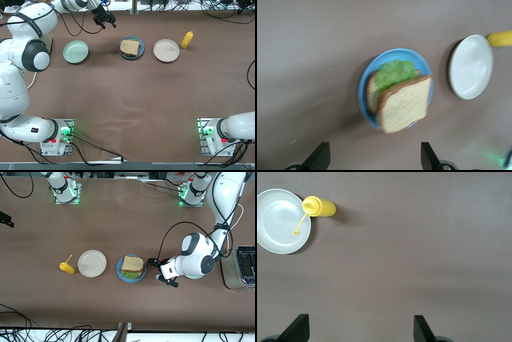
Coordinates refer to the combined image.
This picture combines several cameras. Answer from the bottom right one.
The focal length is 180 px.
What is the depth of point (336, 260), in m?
0.595
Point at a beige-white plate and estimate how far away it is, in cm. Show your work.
Pixel: (277, 220)
Endpoints: (264, 191), (294, 252)
Apparent size = √((294 − 264)² + (252 − 191)²) = 68 px
Physical size ≈ 20.3 cm
Depth = focal length × physical size ÷ apparent size = 180 × 20.3 ÷ 68 = 53.7 cm
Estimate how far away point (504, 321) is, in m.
0.599
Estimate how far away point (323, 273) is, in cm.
60.8
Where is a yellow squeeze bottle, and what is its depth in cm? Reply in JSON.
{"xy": [319, 206], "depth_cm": 43.2}
